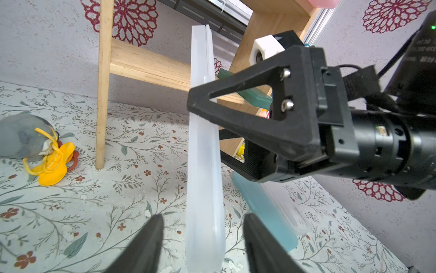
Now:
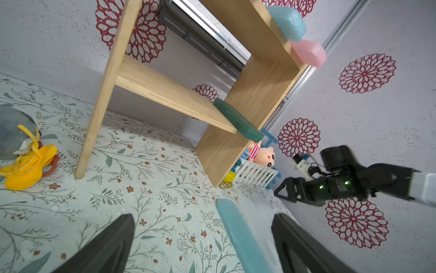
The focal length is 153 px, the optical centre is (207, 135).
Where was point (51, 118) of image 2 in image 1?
[65, 118]
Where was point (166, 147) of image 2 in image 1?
[176, 129]
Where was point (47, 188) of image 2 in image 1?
[74, 181]
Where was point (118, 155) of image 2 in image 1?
[131, 143]
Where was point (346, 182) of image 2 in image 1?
hidden
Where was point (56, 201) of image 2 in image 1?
[84, 191]
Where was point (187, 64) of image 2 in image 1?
[185, 39]
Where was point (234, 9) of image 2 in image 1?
out of view
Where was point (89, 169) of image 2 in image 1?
[108, 159]
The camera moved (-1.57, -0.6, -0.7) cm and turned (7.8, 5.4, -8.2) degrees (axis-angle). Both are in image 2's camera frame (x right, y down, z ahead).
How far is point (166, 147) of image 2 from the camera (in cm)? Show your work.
Match in image 1: (176, 129)
Lens distortion: small
Corrected for the turn = (176, 129) rotated by (-7.8, -5.4, 8.2) degrees = (160, 144)
Shift in x = 160 - 166 = -6 px, too small to triangulate
Estimated depth ≈ 54.4 cm
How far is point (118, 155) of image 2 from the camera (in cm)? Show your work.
Match in image 1: (131, 143)
Lens distortion: small
Corrected for the turn = (131, 143) rotated by (-7.8, -5.4, 8.2) degrees = (109, 152)
Shift in x = 109 - 118 = -9 px, too small to triangulate
Estimated depth ≈ 39.5 cm
